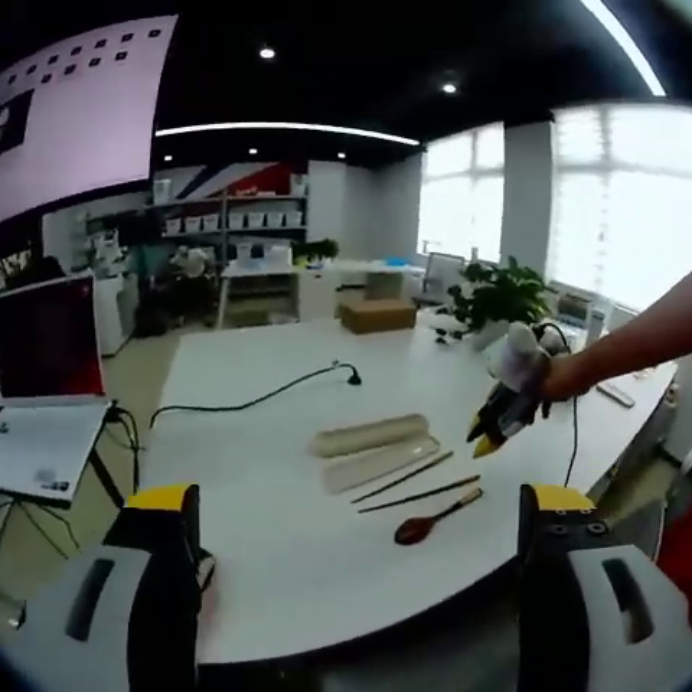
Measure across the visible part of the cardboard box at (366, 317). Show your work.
Actual span ≈ 32.7 cm
Edge pixels: (340, 317), (415, 317)
Apparent span = 415 - 340 = 75 px
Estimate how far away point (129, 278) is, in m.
3.247
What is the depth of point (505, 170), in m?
2.849
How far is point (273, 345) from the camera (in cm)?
106.6
